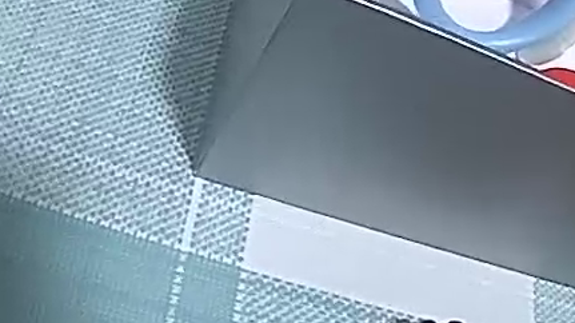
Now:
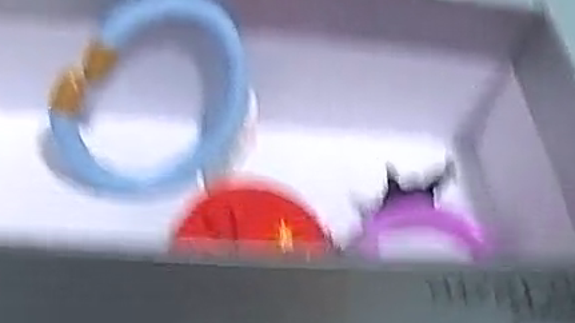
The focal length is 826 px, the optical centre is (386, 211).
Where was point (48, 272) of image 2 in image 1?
[516, 105]
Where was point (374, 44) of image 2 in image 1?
out of view
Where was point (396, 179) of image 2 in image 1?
out of view
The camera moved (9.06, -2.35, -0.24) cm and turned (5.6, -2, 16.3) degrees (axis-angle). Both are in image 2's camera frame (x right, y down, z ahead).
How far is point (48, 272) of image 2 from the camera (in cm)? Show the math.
In image 1: (516, 105)
Lens distortion: too large to triangulate
Estimated depth ~ 15.1 cm
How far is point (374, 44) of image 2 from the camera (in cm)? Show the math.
In image 1: out of view, so can't triangulate
Estimated depth ~ 24.6 cm
